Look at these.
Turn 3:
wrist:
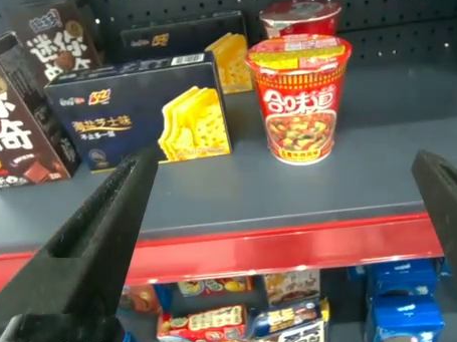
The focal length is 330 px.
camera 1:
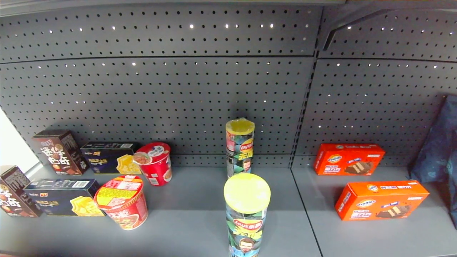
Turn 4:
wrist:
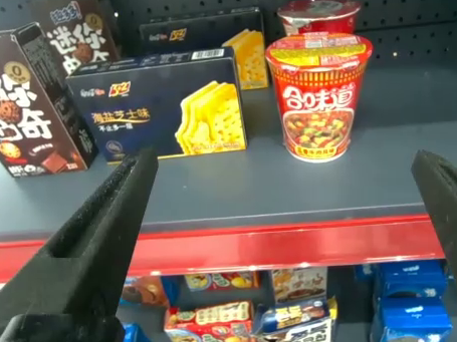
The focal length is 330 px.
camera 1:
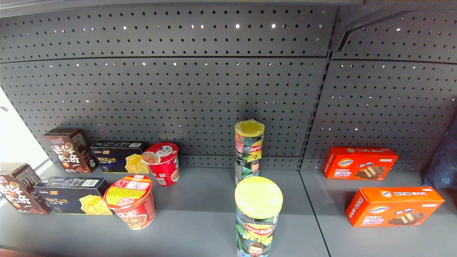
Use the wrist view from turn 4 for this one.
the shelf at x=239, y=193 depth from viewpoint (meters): 0.301
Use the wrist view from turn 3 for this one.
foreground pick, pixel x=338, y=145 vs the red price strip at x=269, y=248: red price strip at x=269, y=248
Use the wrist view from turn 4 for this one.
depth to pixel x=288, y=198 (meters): 0.287
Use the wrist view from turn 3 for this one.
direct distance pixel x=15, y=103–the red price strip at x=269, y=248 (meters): 0.262
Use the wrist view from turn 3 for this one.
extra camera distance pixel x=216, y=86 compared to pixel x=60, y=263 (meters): 0.230
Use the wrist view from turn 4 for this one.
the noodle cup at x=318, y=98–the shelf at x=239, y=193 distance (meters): 0.109
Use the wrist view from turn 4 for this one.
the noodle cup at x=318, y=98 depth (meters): 0.271
